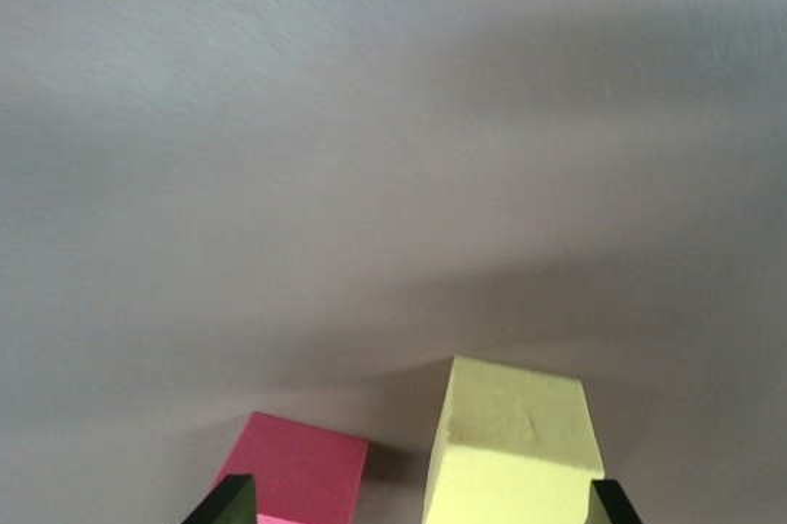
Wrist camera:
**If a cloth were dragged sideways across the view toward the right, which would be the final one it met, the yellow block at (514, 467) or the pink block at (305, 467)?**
the yellow block

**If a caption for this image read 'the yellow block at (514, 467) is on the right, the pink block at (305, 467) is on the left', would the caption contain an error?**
no

